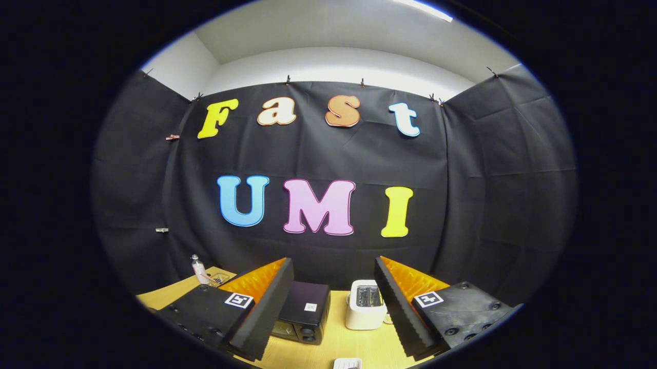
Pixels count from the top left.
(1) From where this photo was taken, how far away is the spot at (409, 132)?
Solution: 87.7 centimetres
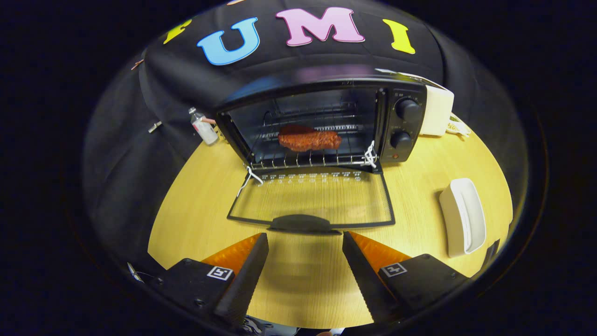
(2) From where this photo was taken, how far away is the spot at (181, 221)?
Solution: 30.9 centimetres
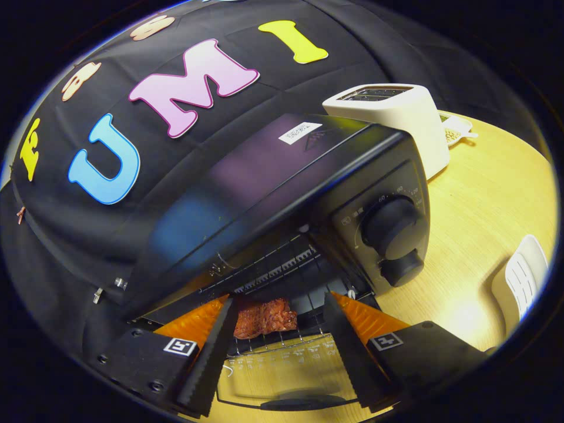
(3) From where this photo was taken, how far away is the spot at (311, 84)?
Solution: 50.1 centimetres
